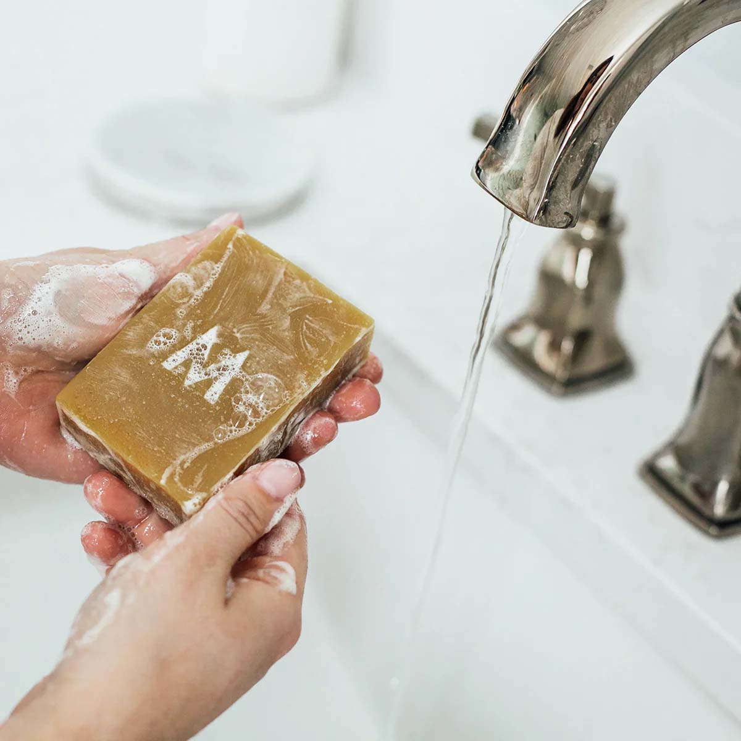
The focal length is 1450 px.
(1) Could you estimate how far the soap dish is from the camera?
A: 29.0 inches B: 56.4 inches
Solution: A
(2) Which is more close to camera, the faucet base @ x=562, y=364 or the spot at pixel x=138, y=1?
A: the spot at pixel x=138, y=1 B: the faucet base @ x=562, y=364
Solution: B
(3) How far from the camera would you say the spot at pixel x=510, y=55 is?
A: 51.3 inches B: 27.5 inches
Solution: B
(4) Taking depth into account, what's the distance between the faucet base @ x=562, y=364 and the soap dish @ x=201, y=159?
A: 15.7 inches B: 9.0 inches
Solution: B
(5) camera to the spot at pixel x=8, y=241 distance pls
A: 15.8 inches B: 26.4 inches C: 9.5 inches
Solution: B
(6) how far away is the spot at pixel x=138, y=1 from the spot at pixel x=54, y=470
A: 7.3 inches B: 15.9 inches C: 3.4 inches
Solution: B
